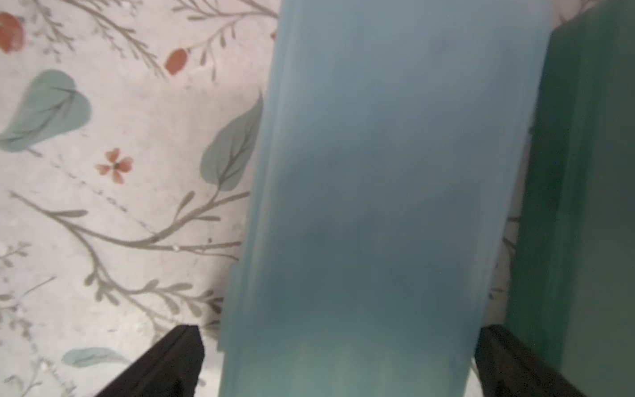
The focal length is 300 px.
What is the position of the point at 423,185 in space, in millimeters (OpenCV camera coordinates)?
(36, -4, 98)

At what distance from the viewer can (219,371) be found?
0.12 m

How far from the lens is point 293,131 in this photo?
0.10m

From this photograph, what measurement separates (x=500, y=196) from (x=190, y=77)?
0.11m

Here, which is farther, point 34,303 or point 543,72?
point 34,303

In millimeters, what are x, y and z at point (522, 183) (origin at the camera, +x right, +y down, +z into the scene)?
(70, -5, 97)

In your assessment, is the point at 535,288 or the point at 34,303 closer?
the point at 535,288

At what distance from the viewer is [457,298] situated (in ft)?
0.34

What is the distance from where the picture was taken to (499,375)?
0.297ft

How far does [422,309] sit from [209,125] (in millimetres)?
93

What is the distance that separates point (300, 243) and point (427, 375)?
0.211ft

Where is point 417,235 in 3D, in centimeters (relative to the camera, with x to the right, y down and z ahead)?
(3.5, 1.2, 10.1)

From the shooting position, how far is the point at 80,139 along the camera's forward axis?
0.10 metres

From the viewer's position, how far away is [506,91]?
0.09 meters

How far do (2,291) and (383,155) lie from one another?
0.14m

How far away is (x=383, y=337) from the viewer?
10.8cm

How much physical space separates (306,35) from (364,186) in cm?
4.9

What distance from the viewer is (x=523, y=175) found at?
9.7 centimetres

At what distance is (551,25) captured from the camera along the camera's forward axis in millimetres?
88

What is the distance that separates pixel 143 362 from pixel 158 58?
8.1 centimetres
